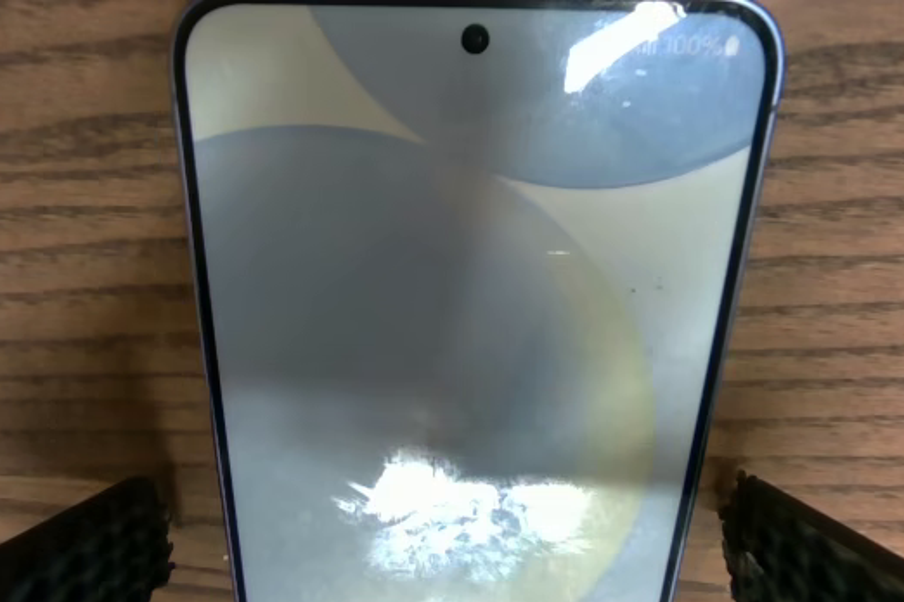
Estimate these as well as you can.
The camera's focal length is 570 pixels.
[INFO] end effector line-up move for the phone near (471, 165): 6 mm right and 57 mm up
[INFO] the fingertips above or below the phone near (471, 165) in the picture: below
